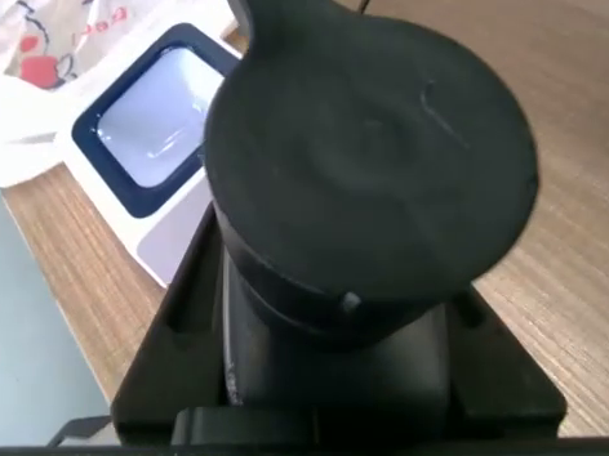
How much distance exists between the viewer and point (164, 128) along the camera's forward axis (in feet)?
0.67

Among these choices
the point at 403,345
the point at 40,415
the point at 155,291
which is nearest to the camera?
the point at 403,345

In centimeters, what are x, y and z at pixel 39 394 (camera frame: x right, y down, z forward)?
(-63.1, 39.9, 95.3)

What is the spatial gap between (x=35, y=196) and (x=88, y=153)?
101mm

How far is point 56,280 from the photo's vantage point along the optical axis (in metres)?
0.24

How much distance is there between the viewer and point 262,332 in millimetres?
66

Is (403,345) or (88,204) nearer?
(403,345)

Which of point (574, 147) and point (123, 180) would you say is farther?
point (574, 147)

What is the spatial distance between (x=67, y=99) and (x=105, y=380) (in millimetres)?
178

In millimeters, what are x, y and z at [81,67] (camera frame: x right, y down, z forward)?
(-181, -131, 327)

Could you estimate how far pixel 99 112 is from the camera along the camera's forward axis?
0.714 feet

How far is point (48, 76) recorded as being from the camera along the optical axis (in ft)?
1.07

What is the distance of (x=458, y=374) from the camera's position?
7.7cm

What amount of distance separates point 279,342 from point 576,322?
7.36 inches

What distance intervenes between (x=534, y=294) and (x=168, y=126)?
19.4cm

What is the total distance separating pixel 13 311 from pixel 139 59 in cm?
113.6

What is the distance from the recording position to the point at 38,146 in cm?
27.0

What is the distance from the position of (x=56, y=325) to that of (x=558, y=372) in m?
1.13

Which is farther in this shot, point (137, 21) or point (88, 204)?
point (137, 21)

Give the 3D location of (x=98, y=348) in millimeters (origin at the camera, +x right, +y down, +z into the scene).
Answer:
(-112, 66, 222)

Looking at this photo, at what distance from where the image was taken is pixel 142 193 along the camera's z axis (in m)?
0.19

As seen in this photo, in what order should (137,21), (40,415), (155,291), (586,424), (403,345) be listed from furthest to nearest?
(40,415) → (137,21) → (155,291) → (586,424) → (403,345)

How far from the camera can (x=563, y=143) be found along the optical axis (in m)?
0.25
